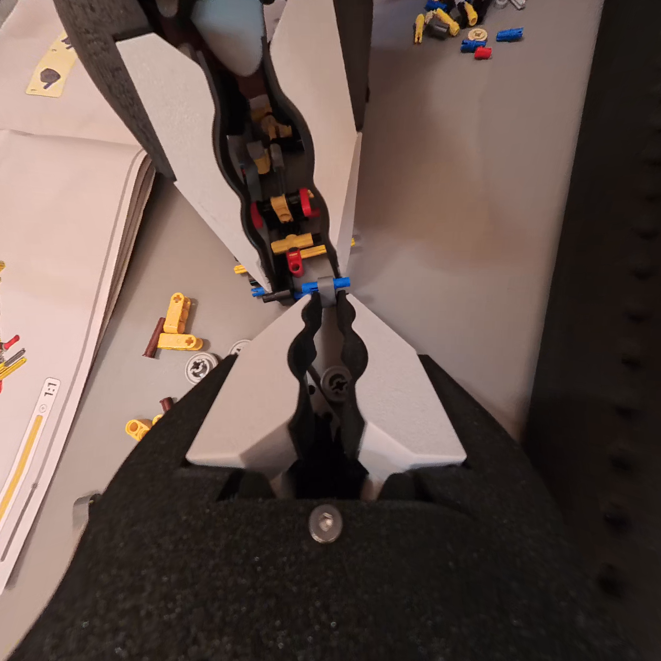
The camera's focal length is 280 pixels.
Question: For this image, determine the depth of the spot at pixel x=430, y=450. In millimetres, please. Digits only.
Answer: 66

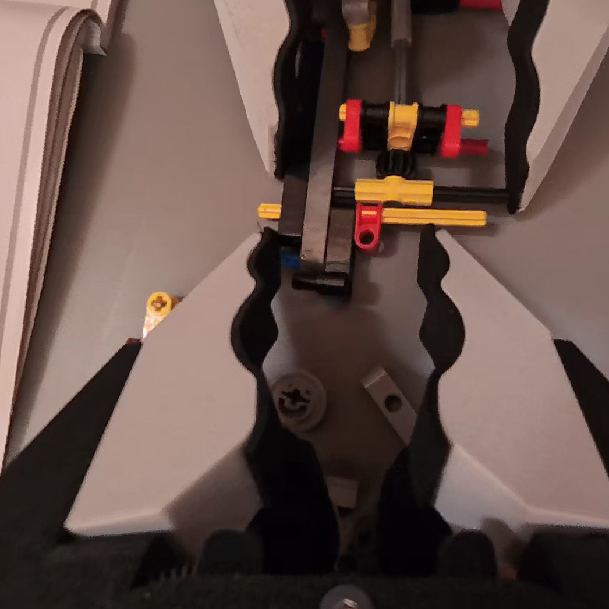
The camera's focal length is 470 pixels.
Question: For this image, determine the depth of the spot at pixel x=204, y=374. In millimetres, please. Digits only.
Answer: 89

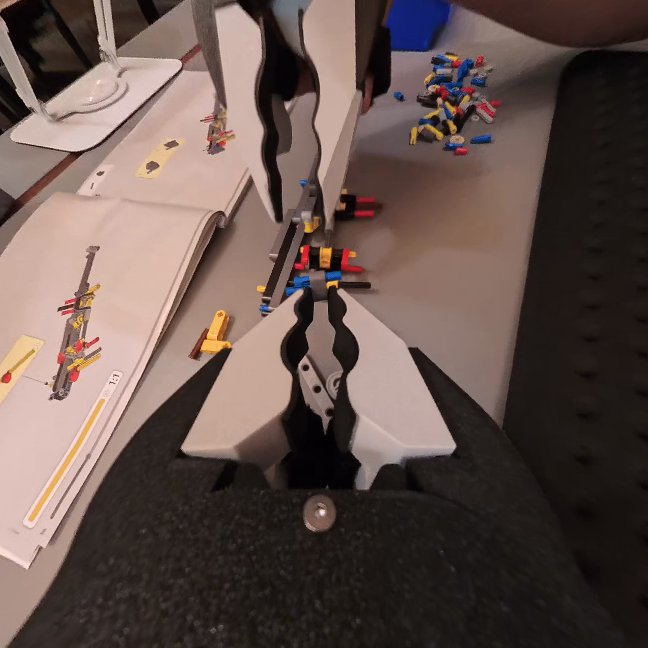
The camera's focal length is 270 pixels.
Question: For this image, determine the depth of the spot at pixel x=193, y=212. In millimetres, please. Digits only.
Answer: 238

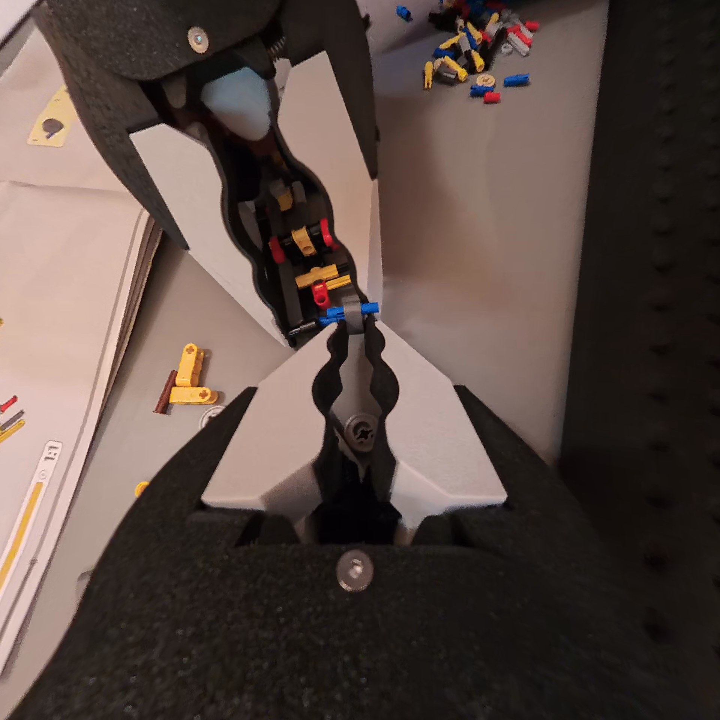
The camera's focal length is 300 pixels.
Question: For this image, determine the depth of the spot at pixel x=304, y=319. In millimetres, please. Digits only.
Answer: 162

